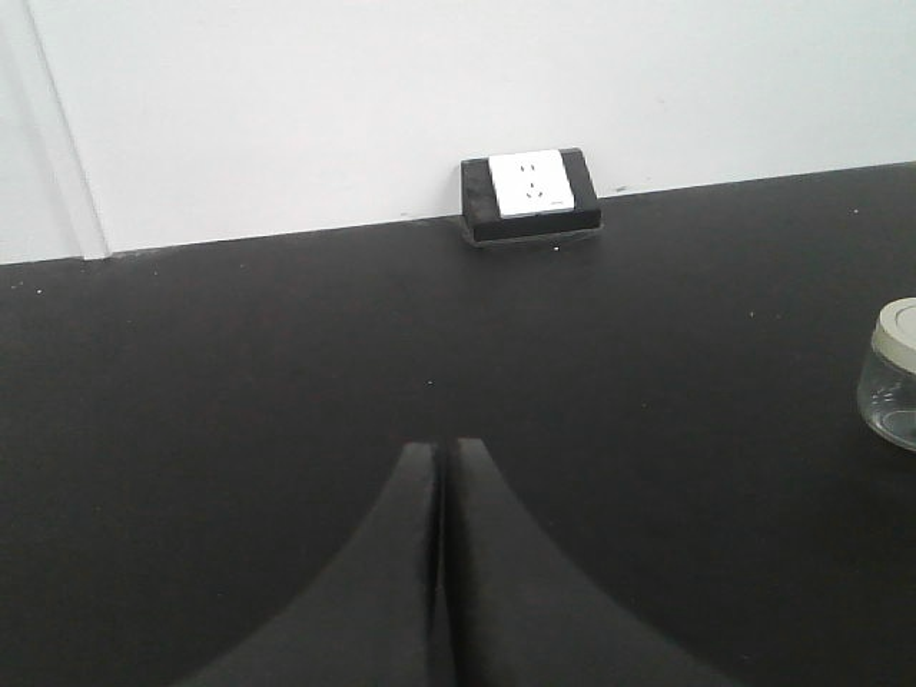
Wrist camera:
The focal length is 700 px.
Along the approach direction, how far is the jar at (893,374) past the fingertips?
11.5 inches

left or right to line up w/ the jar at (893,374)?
right

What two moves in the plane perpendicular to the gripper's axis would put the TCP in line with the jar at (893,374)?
right by 11.2 inches, down by 5.0 inches

